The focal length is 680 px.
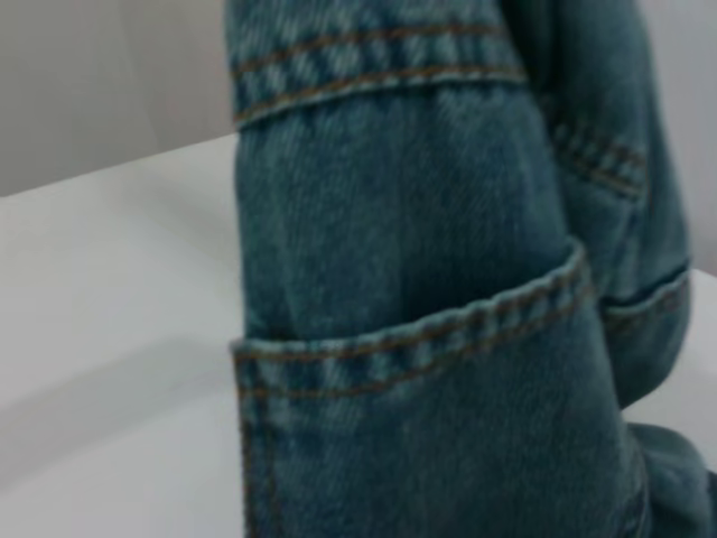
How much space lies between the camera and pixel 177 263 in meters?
0.458

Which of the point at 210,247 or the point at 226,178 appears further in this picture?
the point at 226,178

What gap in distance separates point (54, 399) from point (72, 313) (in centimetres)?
8.4

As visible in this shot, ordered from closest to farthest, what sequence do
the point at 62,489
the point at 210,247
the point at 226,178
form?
the point at 62,489, the point at 210,247, the point at 226,178

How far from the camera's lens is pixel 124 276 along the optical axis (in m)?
0.451

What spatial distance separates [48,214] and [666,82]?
46.4 cm

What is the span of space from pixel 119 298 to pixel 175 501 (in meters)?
0.184

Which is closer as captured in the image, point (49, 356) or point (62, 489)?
point (62, 489)

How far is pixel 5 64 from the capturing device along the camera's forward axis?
0.793 meters

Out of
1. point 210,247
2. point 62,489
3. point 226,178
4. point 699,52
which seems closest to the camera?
point 62,489

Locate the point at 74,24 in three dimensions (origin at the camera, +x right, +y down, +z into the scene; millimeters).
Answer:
(-352, -298, 827)

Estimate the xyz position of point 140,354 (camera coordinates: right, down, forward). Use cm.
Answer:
(-12.3, 4.6, 37.1)

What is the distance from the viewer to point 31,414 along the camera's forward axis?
0.337 metres

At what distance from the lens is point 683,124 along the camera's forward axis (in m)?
0.397

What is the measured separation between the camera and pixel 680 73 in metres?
0.386

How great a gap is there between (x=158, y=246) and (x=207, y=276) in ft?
0.230

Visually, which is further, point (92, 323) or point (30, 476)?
point (92, 323)

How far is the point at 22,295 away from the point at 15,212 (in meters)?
0.155

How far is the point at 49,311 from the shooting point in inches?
16.60

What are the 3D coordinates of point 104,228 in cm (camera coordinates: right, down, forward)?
(-19.9, -3.3, 52.1)

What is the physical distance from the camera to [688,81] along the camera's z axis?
384 millimetres

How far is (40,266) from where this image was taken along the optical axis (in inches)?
18.73

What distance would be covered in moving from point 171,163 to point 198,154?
0.091 ft
